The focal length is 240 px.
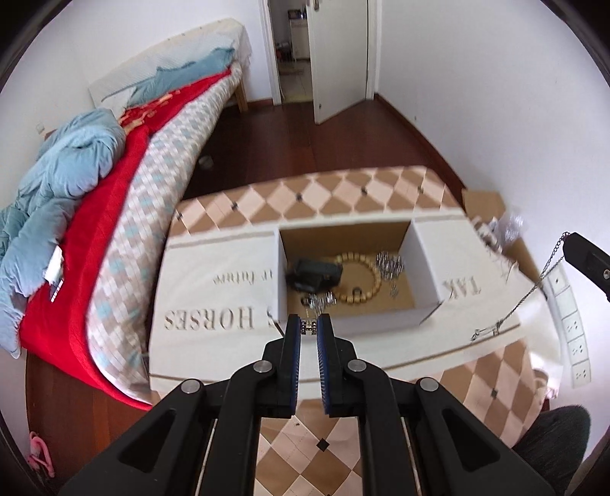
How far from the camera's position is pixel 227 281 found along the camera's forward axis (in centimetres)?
33.4

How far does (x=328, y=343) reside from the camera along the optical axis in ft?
0.312

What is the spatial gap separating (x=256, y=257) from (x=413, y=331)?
25.1 centimetres

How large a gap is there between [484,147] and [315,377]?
113.3cm

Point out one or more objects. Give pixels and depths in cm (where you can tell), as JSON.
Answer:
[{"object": "table", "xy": [324, 450], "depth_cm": 20.3}, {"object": "fine metal chain", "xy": [536, 285]}, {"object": "box", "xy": [376, 324], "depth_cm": 24.9}, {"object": "floor", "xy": [289, 140], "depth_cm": 138.4}]

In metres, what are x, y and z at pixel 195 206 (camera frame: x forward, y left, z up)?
(0.431, 0.227, 0.107)

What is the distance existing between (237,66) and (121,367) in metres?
1.843

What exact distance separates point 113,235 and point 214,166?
107.1 centimetres

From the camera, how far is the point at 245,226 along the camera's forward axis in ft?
1.279

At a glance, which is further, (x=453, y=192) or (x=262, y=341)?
(x=453, y=192)

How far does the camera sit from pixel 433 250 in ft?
1.118

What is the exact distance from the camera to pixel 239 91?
1583 mm

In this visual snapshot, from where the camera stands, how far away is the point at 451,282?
0.307 metres

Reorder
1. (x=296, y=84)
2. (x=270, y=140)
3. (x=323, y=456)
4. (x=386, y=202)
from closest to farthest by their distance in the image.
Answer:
(x=323, y=456), (x=386, y=202), (x=270, y=140), (x=296, y=84)

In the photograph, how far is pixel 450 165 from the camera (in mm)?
1051

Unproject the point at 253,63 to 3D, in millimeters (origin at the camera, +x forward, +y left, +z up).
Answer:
(1421, 452, 1644)

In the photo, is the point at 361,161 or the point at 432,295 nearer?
the point at 432,295

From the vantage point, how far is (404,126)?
4.754 ft
